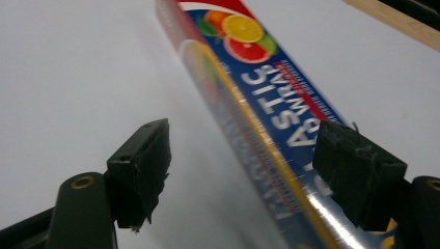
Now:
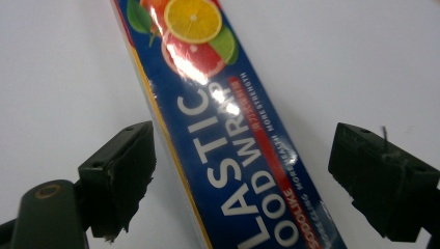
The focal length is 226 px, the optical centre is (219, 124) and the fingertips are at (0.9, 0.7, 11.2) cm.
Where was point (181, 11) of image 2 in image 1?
[234, 24]
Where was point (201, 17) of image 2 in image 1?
[248, 27]
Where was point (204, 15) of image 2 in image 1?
[250, 26]
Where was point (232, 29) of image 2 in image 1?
[270, 35]
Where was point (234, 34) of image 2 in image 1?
[271, 38]
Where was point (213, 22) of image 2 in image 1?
[256, 30]
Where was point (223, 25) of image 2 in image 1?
[264, 32]
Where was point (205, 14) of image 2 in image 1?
[250, 26]
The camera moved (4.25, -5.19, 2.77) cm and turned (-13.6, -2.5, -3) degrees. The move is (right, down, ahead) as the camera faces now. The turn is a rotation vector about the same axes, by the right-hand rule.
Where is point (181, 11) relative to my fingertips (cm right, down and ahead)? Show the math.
Same point in image 1: (234, 24)
Lens distortion: small
Without the rotation = (234, 24) rotated by (13.6, 2.5, 3) degrees = (255, -48)
Disparity in x = 255 - 181 = 74 px
Pixels from centre = 255 - 219 = 36 px
Depth = (focal length * move right - pixels from centre * move ahead) / disparity = (226 * 4.25 - 36 * 2.77) / 74 = (960.5 - 99.72) / 74 = 860.78 / 74 = 11.6 cm
Right of the camera = (x - centre x) * depth / focal length = (181 - 219) * 11.6 / 226 = -2.0 cm
Down from the camera = (y - centre y) * depth / focal length = (11 - 124) * 11.6 / 226 = -5.8 cm
Offset = (right, down, depth) - fingertips = (-2.0, -5.8, 11.6) - (0.9, 0.7, 11.2) = (-2.9, -6.5, 0.4) cm
Would the fingertips close on that exact spot? no
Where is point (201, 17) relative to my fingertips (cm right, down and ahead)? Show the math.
Same point in image 1: (248, 27)
Lens distortion: small
Without the rotation = (248, 27) rotated by (13.6, 2.5, 3) degrees = (271, -44)
Disparity in x = 271 - 201 = 70 px
Pixels from centre = 271 - 219 = 52 px
Depth = (focal length * move right - pixels from centre * move ahead) / disparity = (226 * 4.25 - 52 * 2.77) / 70 = (960.5 - 144.04) / 70 = 816.46 / 70 = 11.7 cm
Right of the camera = (x - centre x) * depth / focal length = (201 - 219) * 11.7 / 226 = -0.9 cm
Down from the camera = (y - centre y) * depth / focal length = (17 - 124) * 11.7 / 226 = -5.5 cm
Offset = (right, down, depth) - fingertips = (-0.9, -5.5, 11.7) - (0.9, 0.7, 11.2) = (-1.8, -6.2, 0.5) cm
Would the fingertips close on that exact spot? no
